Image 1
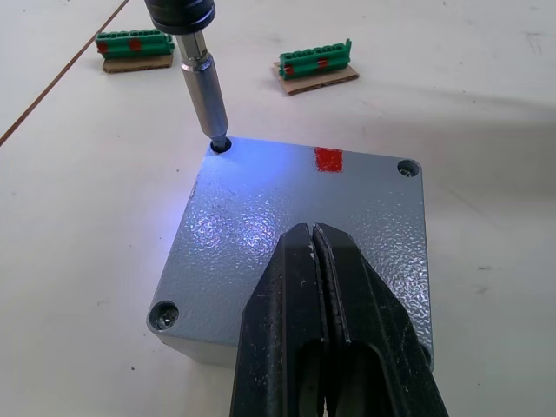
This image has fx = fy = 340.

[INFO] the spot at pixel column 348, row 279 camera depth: 69 millimeters.
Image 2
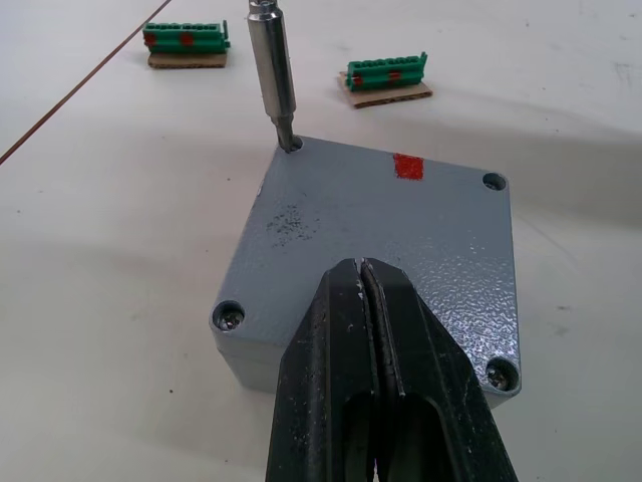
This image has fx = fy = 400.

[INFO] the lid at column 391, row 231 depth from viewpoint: 116 millimeters.
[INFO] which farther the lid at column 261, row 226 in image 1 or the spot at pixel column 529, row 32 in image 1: The spot at pixel column 529, row 32 in image 1.
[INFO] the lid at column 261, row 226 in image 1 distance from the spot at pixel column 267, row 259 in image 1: 11 millimeters.
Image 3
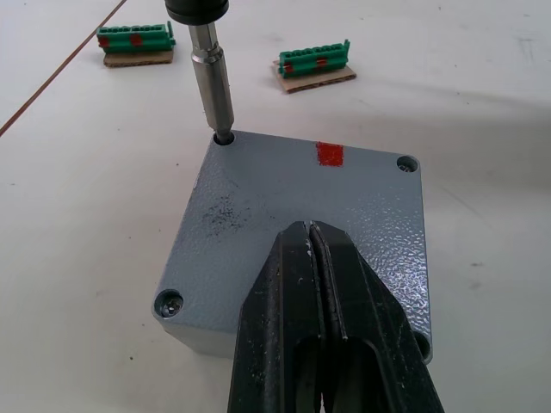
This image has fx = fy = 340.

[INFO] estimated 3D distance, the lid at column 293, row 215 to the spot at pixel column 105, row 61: 193 millimeters.
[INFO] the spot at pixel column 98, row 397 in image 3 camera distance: 129 millimeters.
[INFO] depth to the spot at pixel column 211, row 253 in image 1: 104 millimeters.
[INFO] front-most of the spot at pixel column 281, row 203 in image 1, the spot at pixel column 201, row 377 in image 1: The spot at pixel column 281, row 203 in image 1.
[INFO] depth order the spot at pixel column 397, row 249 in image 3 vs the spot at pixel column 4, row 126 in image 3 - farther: The spot at pixel column 4, row 126 in image 3.
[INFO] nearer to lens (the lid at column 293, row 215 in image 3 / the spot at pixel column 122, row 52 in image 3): The lid at column 293, row 215 in image 3.
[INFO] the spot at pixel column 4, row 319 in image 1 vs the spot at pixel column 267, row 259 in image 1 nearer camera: The spot at pixel column 267, row 259 in image 1.
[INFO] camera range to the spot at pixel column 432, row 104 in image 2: 239 millimeters.
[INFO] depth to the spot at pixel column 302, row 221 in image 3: 99 millimeters.
